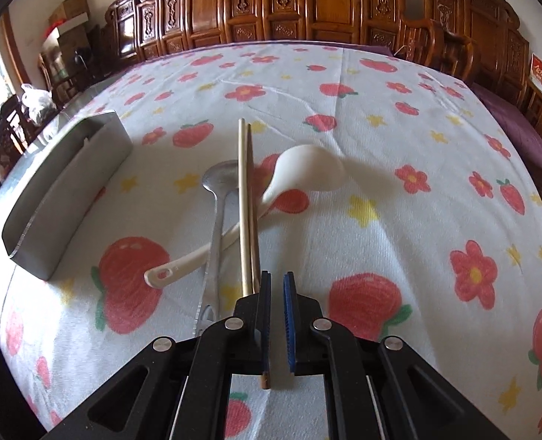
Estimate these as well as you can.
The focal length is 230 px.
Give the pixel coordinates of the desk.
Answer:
(389, 128)
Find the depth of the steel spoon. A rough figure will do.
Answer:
around 170 millimetres
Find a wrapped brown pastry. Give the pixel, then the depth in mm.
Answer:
There isn't a wrapped brown pastry in this view.
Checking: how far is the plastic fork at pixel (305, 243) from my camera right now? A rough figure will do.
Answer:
I can't answer that: there isn't a plastic fork in the photo.
